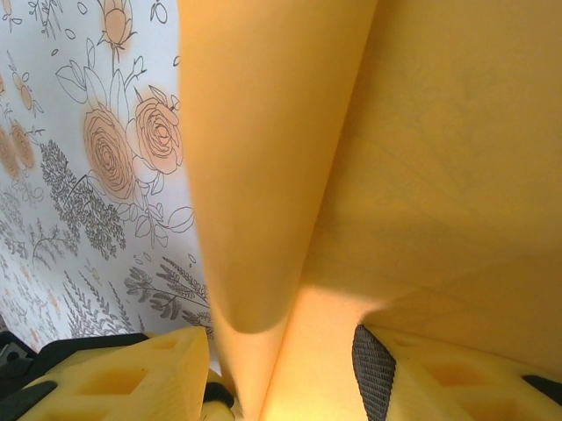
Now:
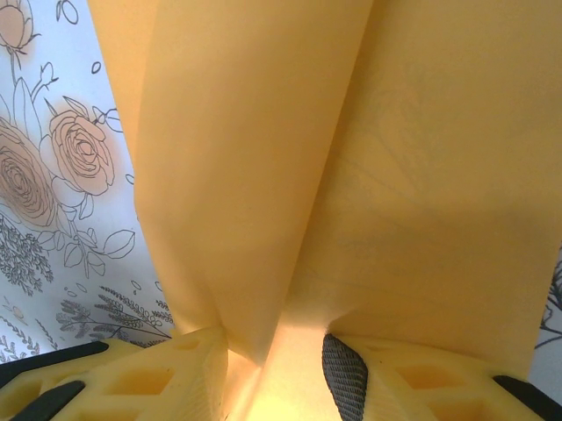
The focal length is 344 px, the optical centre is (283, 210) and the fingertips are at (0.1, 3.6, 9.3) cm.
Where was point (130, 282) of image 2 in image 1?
[187, 256]
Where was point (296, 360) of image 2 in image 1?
[327, 345]
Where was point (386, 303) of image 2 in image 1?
[422, 298]
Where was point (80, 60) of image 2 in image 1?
[165, 54]
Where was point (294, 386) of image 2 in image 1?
[326, 370]
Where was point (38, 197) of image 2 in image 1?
[120, 173]
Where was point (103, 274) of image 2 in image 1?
[165, 245]
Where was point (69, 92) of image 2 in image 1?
[154, 82]
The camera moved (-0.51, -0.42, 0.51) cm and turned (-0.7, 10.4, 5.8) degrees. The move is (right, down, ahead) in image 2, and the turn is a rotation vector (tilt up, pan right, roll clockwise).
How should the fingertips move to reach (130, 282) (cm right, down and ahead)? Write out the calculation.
In image 1: (187, 256)
Lens distortion: small
With the camera's turn undone = (187, 256) rotated by (0.7, -10.4, -5.8) degrees = (121, 268)
Disparity in y = 268 - 282 = -14 px
Pixels from centre = 268 - 210 = 58 px
Depth = (focal length * move down - pixels from centre * move ahead) / disparity = (344 * (-0.42) - 58 * 0.51) / (-14) = (-144.48 - 29.58) / (-14) = -174.06 / (-14) = 12.4 cm
Right of the camera = (x - centre x) * depth / focal length = (130 - 283) * 12.4 / 344 = -5.5 cm
Down from the camera = (y - centre y) * depth / focal length = (282 - 210) * 12.4 / 344 = 2.6 cm
Offset = (right, down, depth) - fingertips = (-5.5, 2.6, 12.4) - (0.1, 3.6, 9.3) = (-5.6, -1.0, 3.1) cm
Between the fingers? no
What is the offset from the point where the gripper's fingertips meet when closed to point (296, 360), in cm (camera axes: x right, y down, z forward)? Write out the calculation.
In image 1: (327, 345)
Lens distortion: small
With the camera's turn undone = (327, 345) rotated by (0.7, -10.4, -5.8) degrees = (277, 337)
Disparity in y = 337 - 360 = -23 px
Pixels from centre = 337 - 210 = 127 px
Depth = (focal length * move down - pixels from centre * move ahead) / disparity = (344 * (-0.42) - 127 * 0.51) / (-23) = (-144.48 - 64.77) / (-23) = -209.25 / (-23) = 9.1 cm
Right of the camera = (x - centre x) * depth / focal length = (296 - 283) * 9.1 / 344 = 0.3 cm
Down from the camera = (y - centre y) * depth / focal length = (360 - 210) * 9.1 / 344 = 4.0 cm
Offset = (right, down, depth) - fingertips = (0.3, 4.0, 9.1) - (0.1, 3.6, 9.3) = (0.2, 0.4, -0.2) cm
Between the fingers? yes
